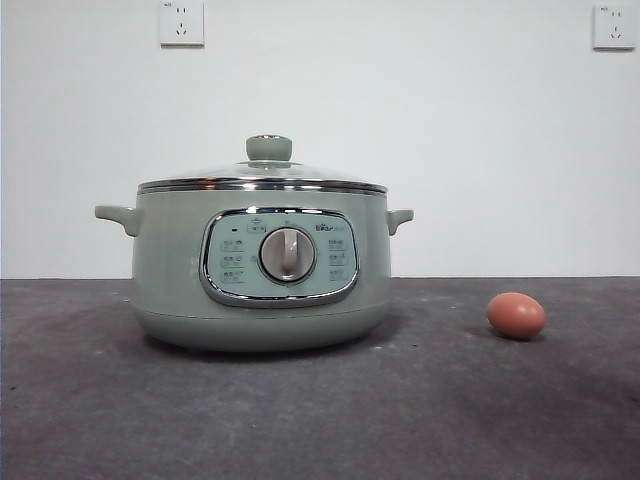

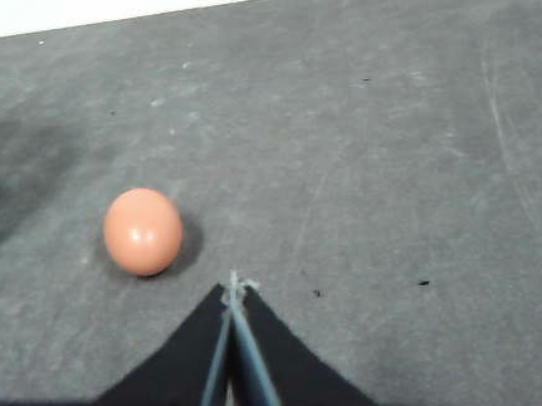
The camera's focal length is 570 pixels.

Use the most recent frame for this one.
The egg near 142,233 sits 29.4 cm from the camera.
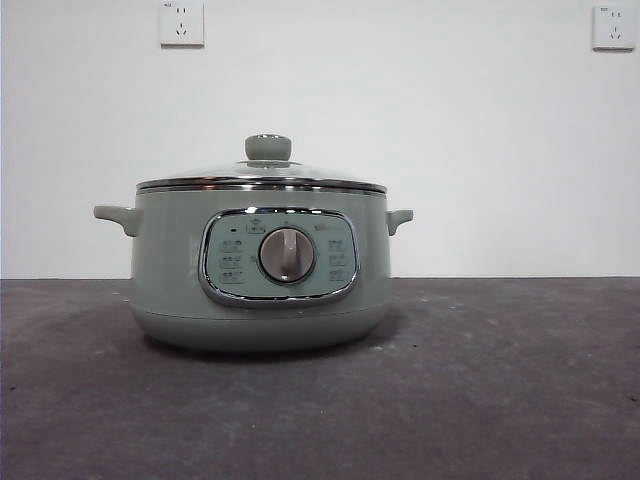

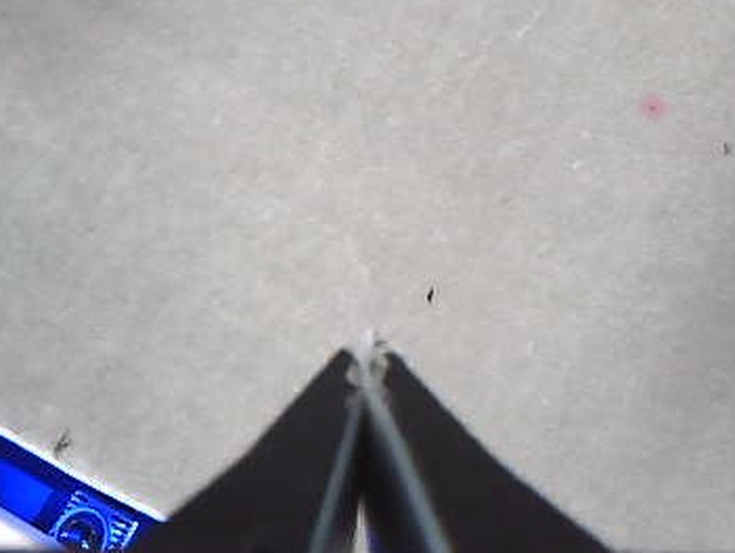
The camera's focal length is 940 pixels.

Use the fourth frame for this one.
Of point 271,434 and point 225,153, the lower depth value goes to point 271,434.
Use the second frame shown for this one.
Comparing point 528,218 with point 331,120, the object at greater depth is point 331,120.
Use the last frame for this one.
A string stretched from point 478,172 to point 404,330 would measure 7.6 cm.
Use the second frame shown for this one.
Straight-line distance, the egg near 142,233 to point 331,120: 19.2 cm.
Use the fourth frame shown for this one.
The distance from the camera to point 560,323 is 40.0 cm.
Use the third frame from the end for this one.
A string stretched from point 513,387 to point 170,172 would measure 25.4 cm.
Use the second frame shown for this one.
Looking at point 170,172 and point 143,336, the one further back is point 170,172.
